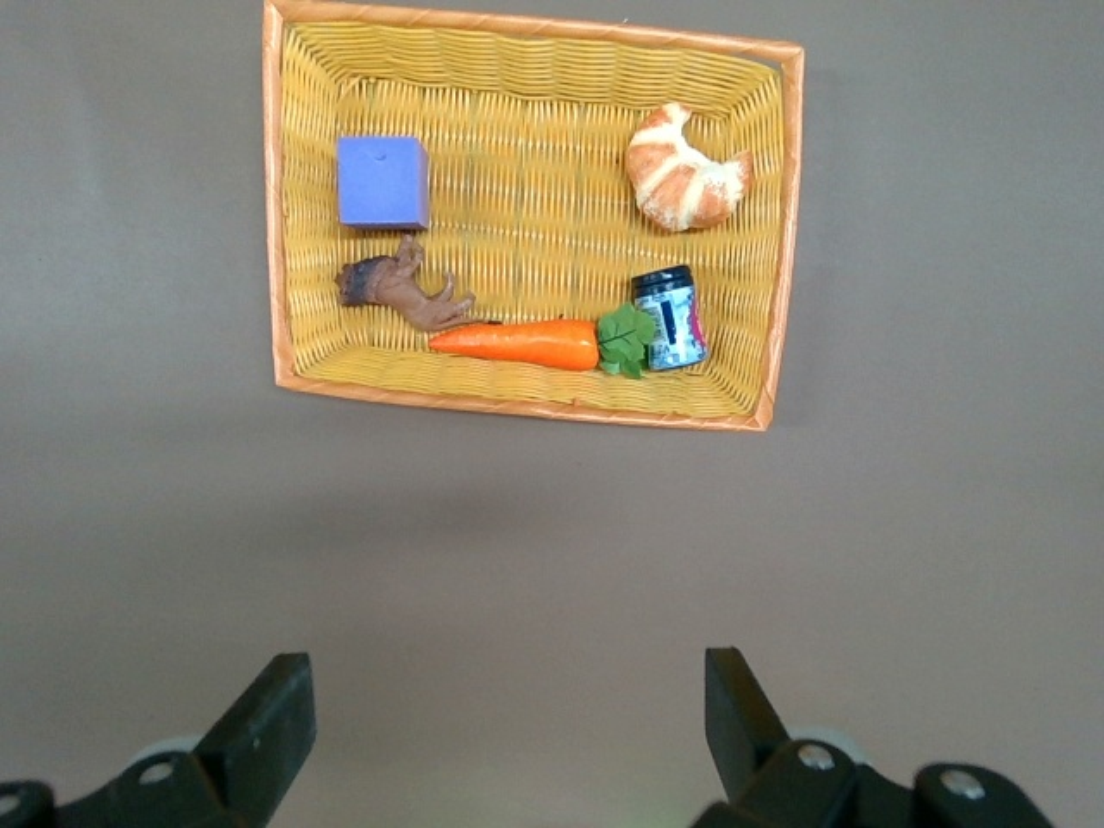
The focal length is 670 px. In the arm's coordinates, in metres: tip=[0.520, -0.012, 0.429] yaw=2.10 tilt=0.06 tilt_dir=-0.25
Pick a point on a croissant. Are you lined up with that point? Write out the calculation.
Croissant: pixel (687, 190)
Spot straight below the gripper: (556, 419)
Offset right in the picture: about 0.101 m
Offset up in the picture: about 0.173 m
Picture right, in the arm's axes = (cos(yaw), sin(yaw)) = (cos(2.10), sin(2.10)) = (-0.505, 0.863)
Picture up, in the arm's axes = (-sin(yaw), cos(yaw)) = (-0.863, -0.505)
Move = offset right * picture right + offset up * picture up = 0.101 * (-0.505, 0.863) + 0.173 * (-0.863, -0.505) = (-0.200, 0.000) m
Goal = tip + move = (0.520, -0.012) + (-0.200, 0.000) = (0.320, -0.012) m
Distance to move = sqrt((-0.200)^2 + 0.000^2) = 0.200 m
Lined up (within 0.02 m)? 0.200 >= 0.02, so no
